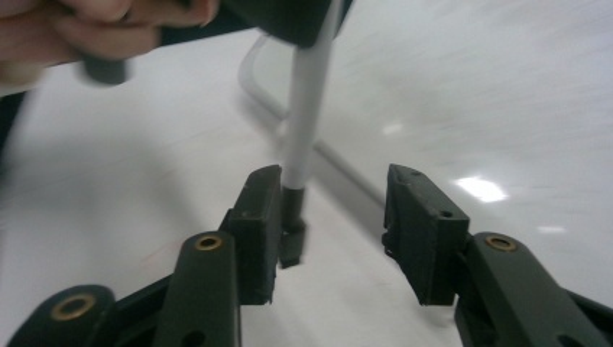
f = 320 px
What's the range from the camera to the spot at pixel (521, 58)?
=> 179 millimeters
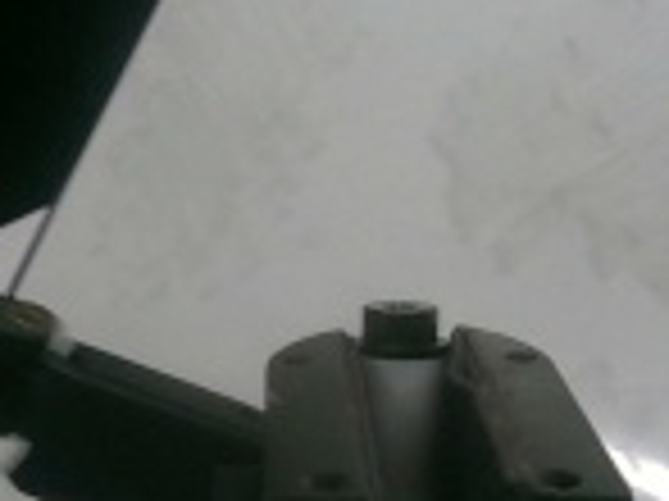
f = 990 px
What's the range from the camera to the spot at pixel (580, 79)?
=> 258 millimeters
